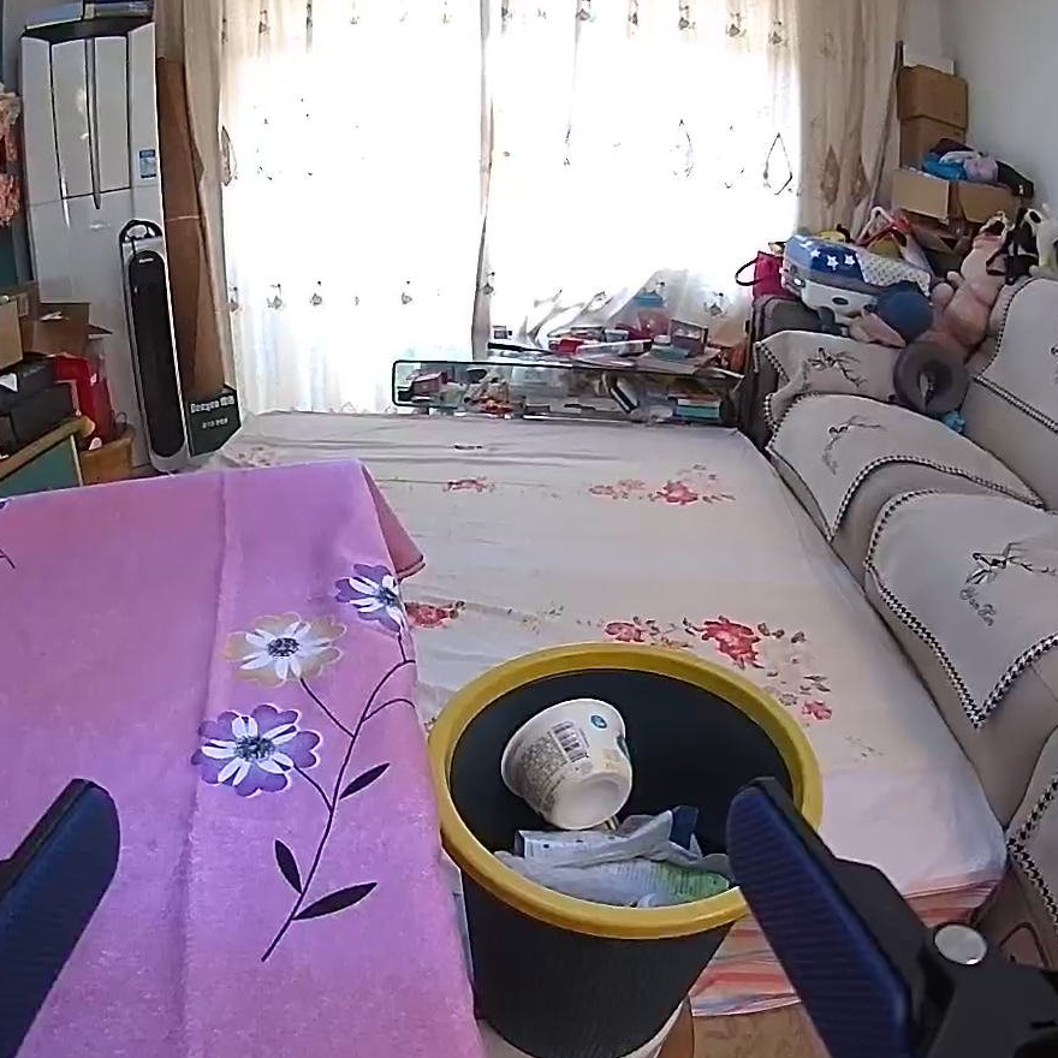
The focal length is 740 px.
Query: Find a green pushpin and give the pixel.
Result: I can't answer that: there isn't a green pushpin in the photo.
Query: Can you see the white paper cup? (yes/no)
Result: yes
